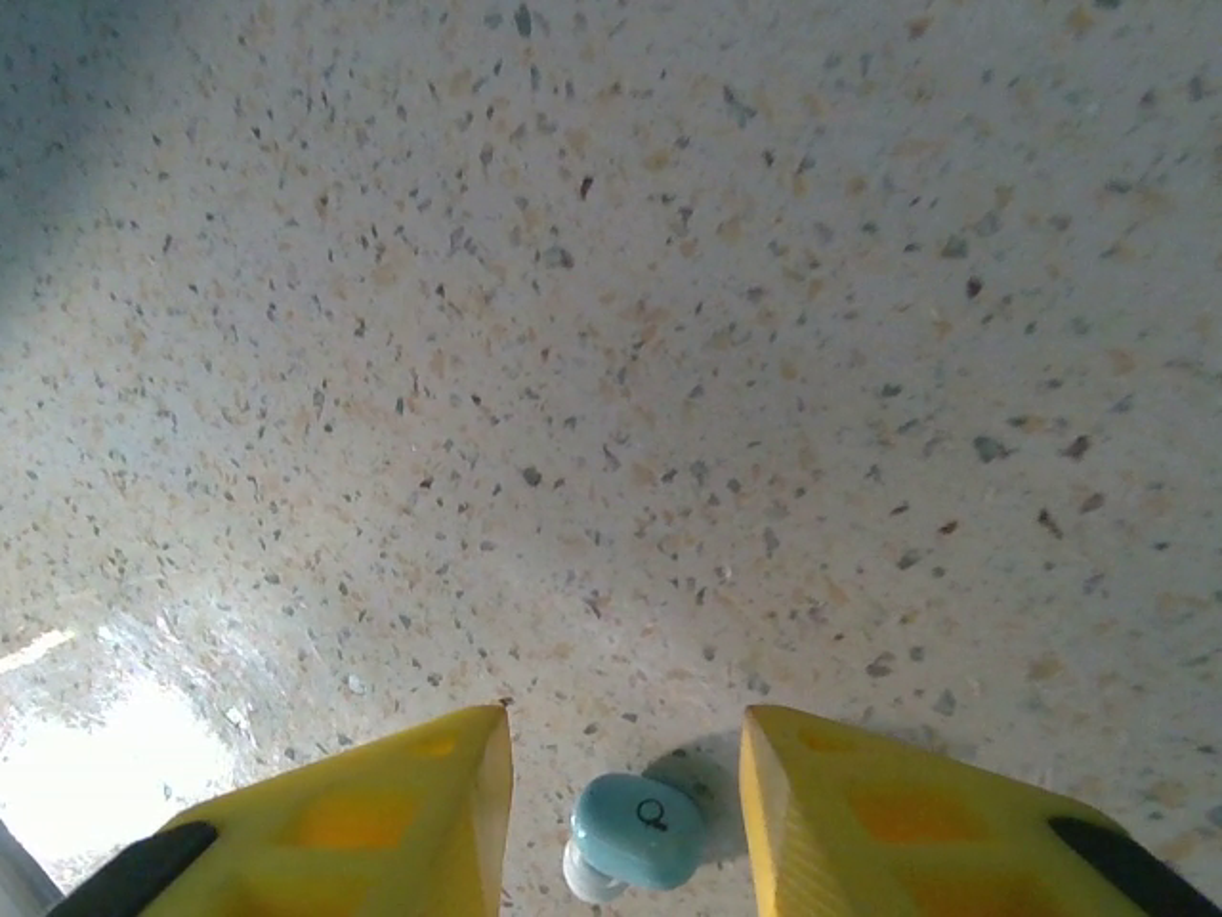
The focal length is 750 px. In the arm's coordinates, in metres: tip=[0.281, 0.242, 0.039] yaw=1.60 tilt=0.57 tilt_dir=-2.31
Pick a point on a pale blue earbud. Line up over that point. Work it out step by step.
Pale blue earbud: pixel (640, 831)
Spot straight below the gripper: (699, 669)
Gap right in the picture ≈ -0.006 m
Gap up in the picture ≈ -0.024 m
Picture right, in the arm's axes = (cos(yaw), sin(yaw)) = (cos(1.60), sin(1.60)) = (-0.029, 1.000)
Picture up, in the arm's axes = (-sin(yaw), cos(yaw)) = (-1.000, -0.029)
Move = gap right × picture right + gap up × picture up = -0.006 × (-0.029, 1.000) + (-0.024) × (-1.000, -0.029) = (0.024, -0.005) m
Goal = tip + move = (0.281, 0.242) + (0.024, -0.005) = (0.305, 0.237) m
Length of the move = √(0.024² + (-0.005)²) = 0.025 m
Lined up already (within 0.02 m)? 0.025 ≥ 0.02, so no
